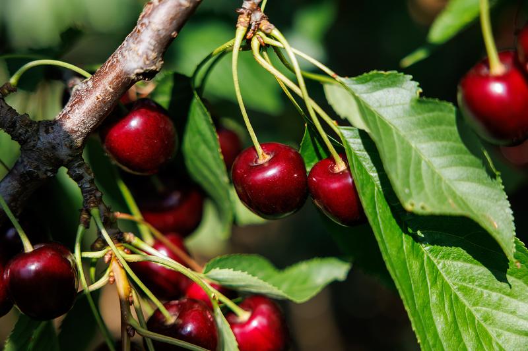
The estimated width of the red cherry seen at (140,138) is 2 centimetres.
The distance between the camera and the green leaf seen at (431,155) comes out to 23 centimetres.
End to end, the cherry stem seen at (239,94) spans about 4 centimetres.
